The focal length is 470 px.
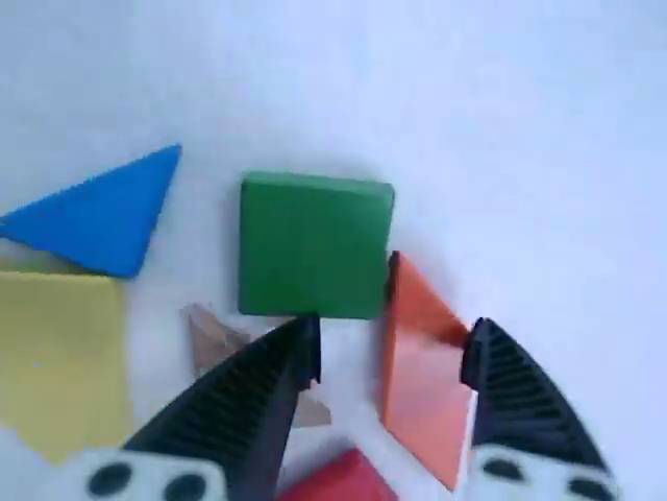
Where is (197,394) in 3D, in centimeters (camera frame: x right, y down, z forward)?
(-2.9, 2.8, 9.3)

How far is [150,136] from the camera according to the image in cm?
10.2

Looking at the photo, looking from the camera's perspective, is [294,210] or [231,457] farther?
[294,210]

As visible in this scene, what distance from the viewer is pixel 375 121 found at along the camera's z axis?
0.105 m

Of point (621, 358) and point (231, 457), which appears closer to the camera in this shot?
point (231, 457)

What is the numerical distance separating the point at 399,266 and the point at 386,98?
0.037m

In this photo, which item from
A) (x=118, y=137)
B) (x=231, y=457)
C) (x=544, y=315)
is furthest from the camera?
(x=544, y=315)

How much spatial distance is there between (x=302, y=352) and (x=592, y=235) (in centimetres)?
7.7

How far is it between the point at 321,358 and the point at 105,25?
0.287 feet

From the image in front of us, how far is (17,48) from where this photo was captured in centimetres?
9.5

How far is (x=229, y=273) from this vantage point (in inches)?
4.46

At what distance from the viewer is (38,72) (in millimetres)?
97

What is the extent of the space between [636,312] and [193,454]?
0.114 m

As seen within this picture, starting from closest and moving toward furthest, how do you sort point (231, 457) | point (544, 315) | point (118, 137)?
point (231, 457), point (118, 137), point (544, 315)

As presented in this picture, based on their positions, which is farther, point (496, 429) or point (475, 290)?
point (475, 290)

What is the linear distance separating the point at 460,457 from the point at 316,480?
3.9 centimetres

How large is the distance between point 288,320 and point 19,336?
60 millimetres

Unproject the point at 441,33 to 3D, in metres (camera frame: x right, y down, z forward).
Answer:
(0.021, -0.046, 0.101)

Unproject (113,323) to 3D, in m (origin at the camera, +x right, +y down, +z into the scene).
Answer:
(-0.053, 0.016, 0.108)

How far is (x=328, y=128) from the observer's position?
0.343 ft

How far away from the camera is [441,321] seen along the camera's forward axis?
0.368ft

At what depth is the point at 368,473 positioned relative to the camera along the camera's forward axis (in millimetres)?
128

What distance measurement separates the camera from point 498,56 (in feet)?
0.338
